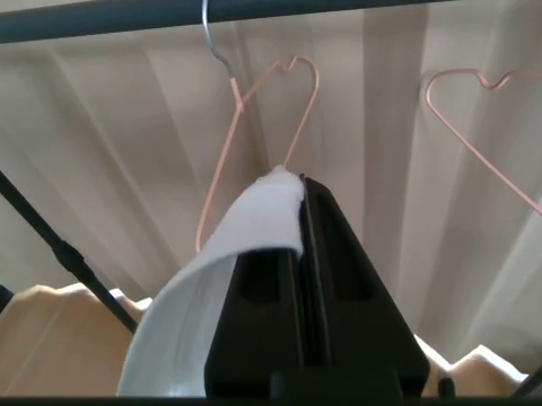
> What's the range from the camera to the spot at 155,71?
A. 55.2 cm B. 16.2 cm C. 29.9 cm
A.
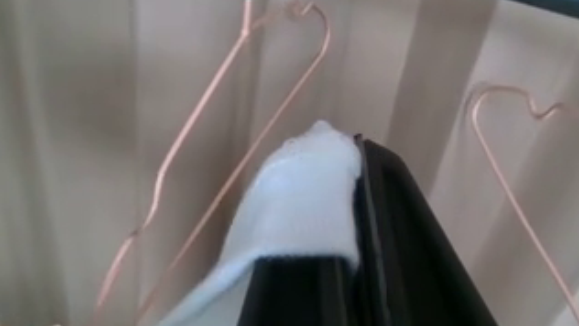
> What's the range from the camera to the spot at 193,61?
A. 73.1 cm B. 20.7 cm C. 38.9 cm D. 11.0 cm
A.
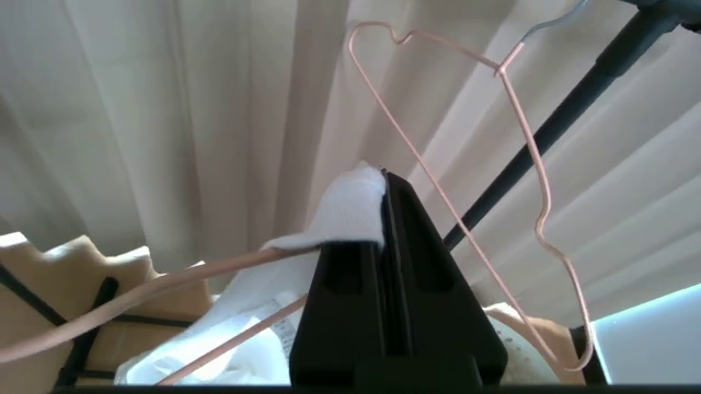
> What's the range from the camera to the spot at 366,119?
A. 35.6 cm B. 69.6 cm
B.
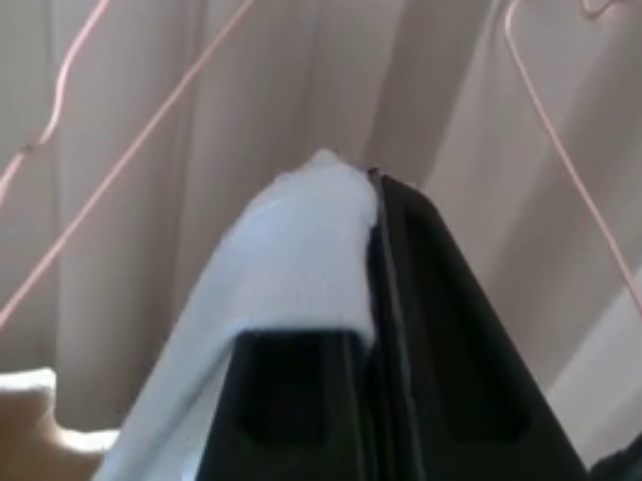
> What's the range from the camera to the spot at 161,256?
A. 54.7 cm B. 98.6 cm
B.
